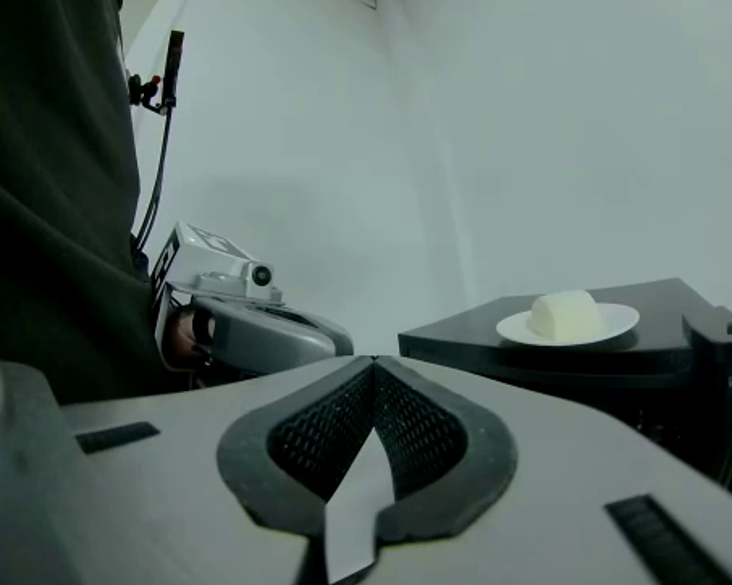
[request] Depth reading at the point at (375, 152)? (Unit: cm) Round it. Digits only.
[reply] 77
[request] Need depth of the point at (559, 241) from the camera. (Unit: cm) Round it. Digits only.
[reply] 55
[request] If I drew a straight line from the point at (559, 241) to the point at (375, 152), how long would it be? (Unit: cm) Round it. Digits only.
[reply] 66
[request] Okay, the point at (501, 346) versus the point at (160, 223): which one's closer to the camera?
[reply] point at (501, 346)
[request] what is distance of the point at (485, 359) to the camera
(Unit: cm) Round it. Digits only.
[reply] 25
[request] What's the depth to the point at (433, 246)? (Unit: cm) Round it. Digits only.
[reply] 86
